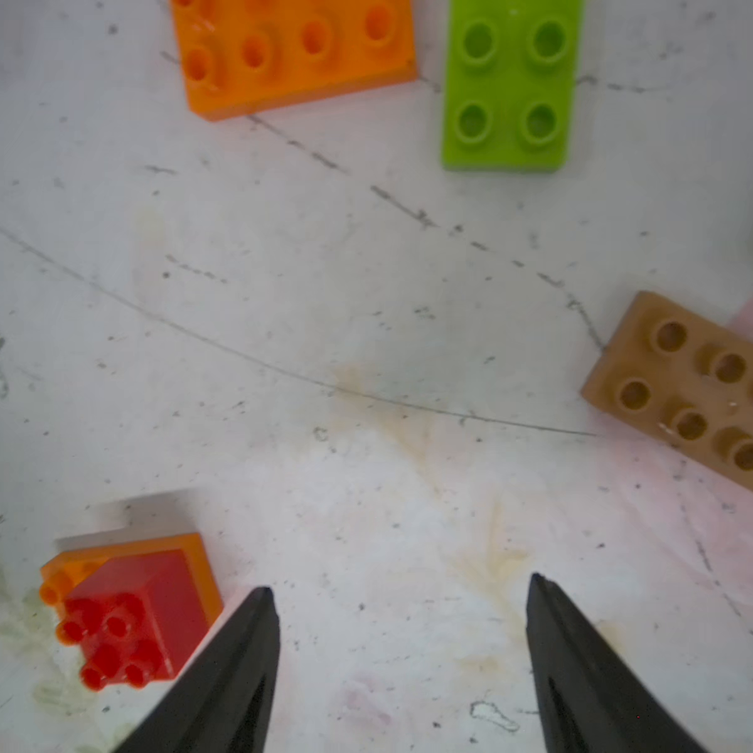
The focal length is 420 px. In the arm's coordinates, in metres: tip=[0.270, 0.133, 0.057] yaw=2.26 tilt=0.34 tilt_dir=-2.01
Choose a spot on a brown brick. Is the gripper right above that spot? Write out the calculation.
Brown brick: pixel (729, 400)
Where the gripper would land: (423, 507)
Gap right in the image ≈ 0.082 m
Gap up in the image ≈ 0.040 m
Image right, in the arm's axes = (cos(yaw), sin(yaw)) = (cos(2.26), sin(2.26)) = (-0.636, 0.772)
Image up, in the arm's axes = (-sin(yaw), cos(yaw)) = (-0.772, -0.636)
Move = gap right × image right + gap up × image up = 0.082 × (-0.636, 0.772) + 0.040 × (-0.772, -0.636) = (-0.083, 0.038) m
New position = tip + move = (0.270, 0.133) + (-0.083, 0.038) = (0.187, 0.171) m
Length of the move = √((-0.083)² + 0.038²) = 0.091 m
Lined up (within 0.02 m)? 0.091 ≥ 0.02, so no
